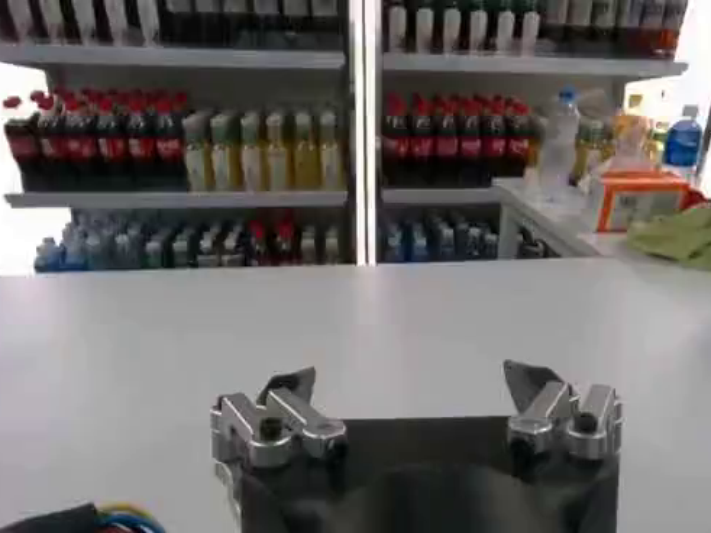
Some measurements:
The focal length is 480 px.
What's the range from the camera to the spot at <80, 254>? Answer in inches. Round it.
56 inches.

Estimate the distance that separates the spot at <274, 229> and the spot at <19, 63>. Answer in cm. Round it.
79 centimetres.

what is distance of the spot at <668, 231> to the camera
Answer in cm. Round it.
66 centimetres.

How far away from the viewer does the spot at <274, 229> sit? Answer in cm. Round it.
145 centimetres.

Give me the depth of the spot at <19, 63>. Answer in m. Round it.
1.37 metres.

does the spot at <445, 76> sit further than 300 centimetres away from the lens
No.

